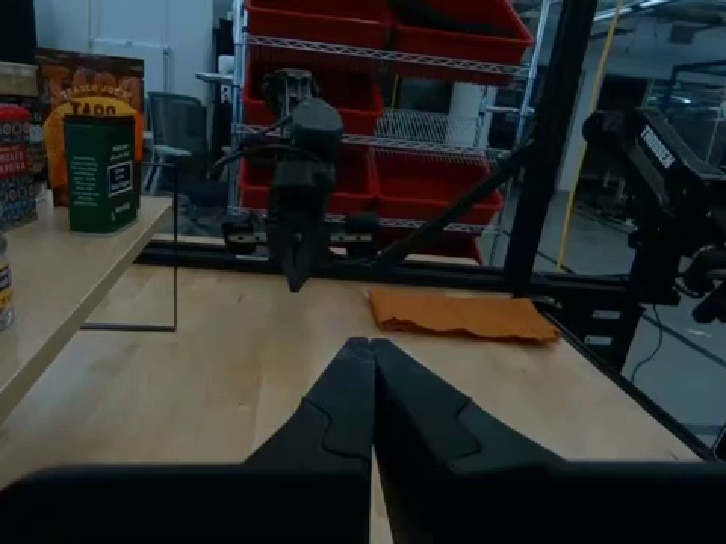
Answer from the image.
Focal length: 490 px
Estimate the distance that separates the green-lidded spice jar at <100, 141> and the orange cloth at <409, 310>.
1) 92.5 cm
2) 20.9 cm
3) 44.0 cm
3
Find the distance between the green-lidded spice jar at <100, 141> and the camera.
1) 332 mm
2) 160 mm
1
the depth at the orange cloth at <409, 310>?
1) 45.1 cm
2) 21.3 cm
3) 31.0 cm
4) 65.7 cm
4
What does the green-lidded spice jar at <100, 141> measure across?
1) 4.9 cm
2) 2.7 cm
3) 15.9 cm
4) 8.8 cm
1
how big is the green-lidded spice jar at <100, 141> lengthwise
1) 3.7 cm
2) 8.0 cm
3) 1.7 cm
2
